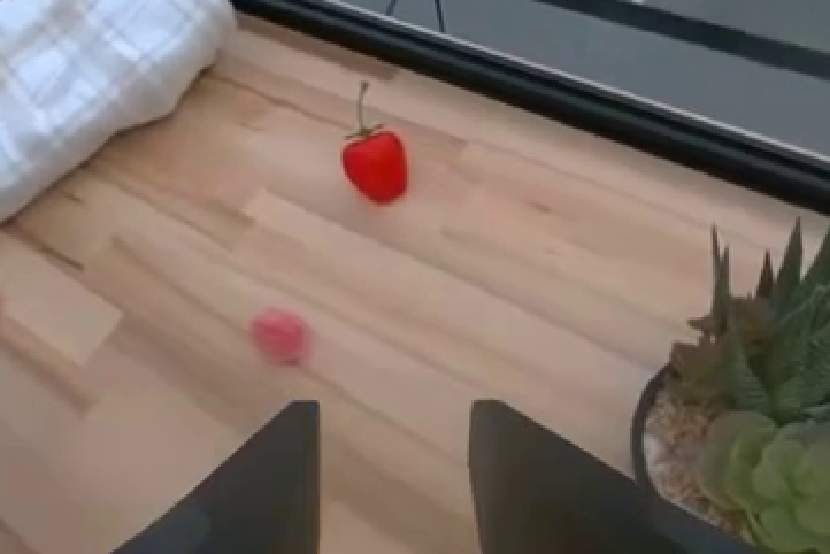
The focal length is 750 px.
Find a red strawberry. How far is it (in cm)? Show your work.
Pixel: (373, 157)
Edge pixels: (343, 164), (392, 134)
Size in pixels = sqrt((392 - 343)**2 + (164 - 134)**2) = 57 px
Real size ~ 3.5 cm
Distance = focal length * real size / size in pixels = 750 * 3.5 / 57 = 46.1 cm
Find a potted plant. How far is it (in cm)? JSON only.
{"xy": [782, 410], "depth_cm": 28.5}
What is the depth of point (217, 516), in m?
0.069
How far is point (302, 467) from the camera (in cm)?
8.2
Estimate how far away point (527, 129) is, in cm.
47.8
